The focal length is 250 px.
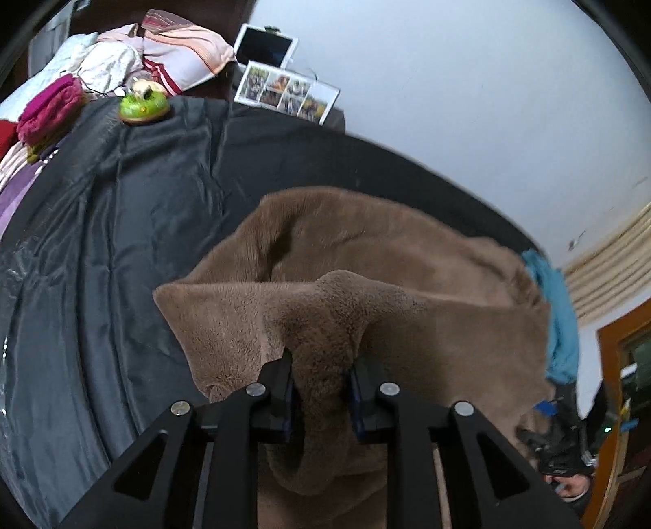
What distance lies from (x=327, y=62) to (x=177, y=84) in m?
0.527

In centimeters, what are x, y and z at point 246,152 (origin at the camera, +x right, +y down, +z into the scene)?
(-8.2, -13.7, 24.3)

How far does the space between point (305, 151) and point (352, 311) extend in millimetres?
247

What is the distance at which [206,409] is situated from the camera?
6.9 cm

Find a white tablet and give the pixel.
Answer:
[266, 47]

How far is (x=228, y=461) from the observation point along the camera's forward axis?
4.6 cm

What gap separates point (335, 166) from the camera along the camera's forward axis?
289 mm

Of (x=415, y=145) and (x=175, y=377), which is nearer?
(x=175, y=377)

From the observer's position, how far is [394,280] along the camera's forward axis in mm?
201

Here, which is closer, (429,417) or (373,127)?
(429,417)

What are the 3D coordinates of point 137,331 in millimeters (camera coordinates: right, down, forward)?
(-127, 38, 137)

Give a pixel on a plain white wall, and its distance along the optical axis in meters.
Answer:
[447,102], 0.644 meters

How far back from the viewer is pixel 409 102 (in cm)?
69.7

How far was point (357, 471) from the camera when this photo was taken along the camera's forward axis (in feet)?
0.361

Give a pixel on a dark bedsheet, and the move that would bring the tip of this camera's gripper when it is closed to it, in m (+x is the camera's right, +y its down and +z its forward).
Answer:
[121,228], offset (-0.167, -0.076, 0.028)

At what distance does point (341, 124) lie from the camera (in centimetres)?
81.4

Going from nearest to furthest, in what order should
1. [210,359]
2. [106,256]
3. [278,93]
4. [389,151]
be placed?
[210,359] < [106,256] < [389,151] < [278,93]

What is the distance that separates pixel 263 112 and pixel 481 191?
3.200 ft

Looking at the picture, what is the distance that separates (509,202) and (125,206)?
1246 millimetres

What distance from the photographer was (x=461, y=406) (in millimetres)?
62
